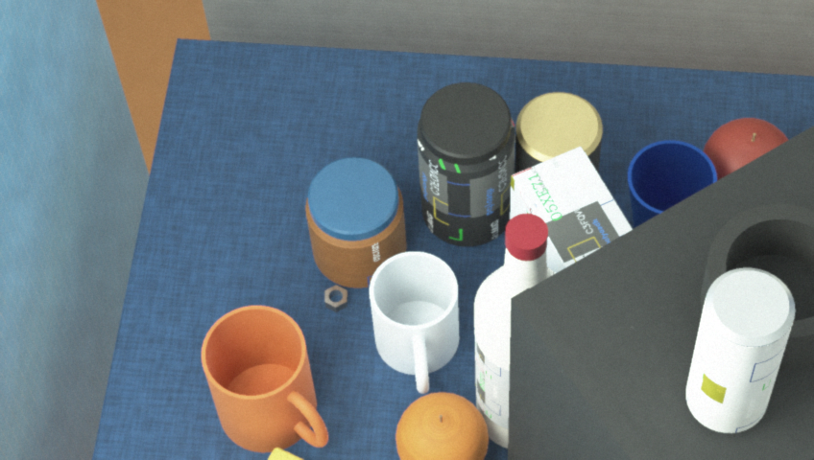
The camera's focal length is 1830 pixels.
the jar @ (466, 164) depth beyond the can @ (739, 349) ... 0.43 m
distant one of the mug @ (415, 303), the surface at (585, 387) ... The mug @ (415, 303)
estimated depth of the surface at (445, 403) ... 1.48 m
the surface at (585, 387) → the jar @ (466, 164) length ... 0.35 m
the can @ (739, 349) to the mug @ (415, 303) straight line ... 0.55 m
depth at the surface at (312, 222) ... 1.56 m
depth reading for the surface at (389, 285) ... 1.56 m
